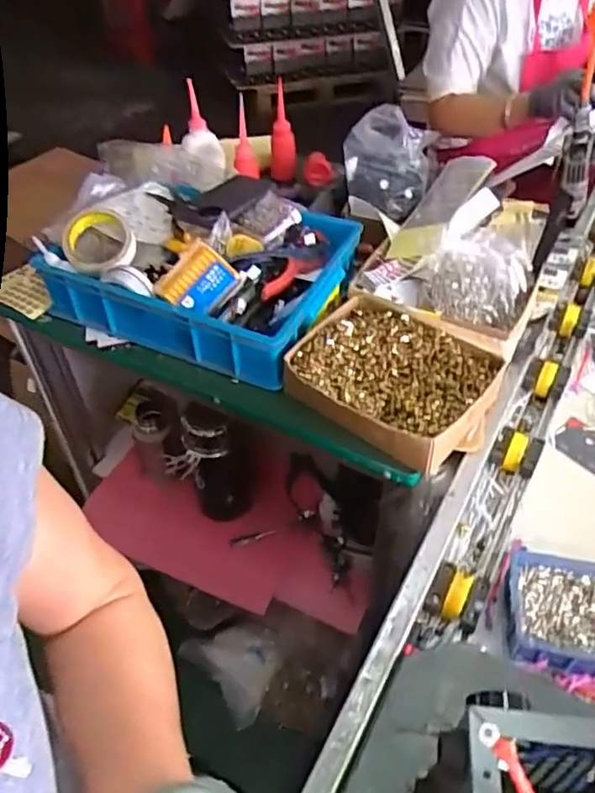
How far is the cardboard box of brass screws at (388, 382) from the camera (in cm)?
71.4
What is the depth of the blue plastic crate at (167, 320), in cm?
84.9
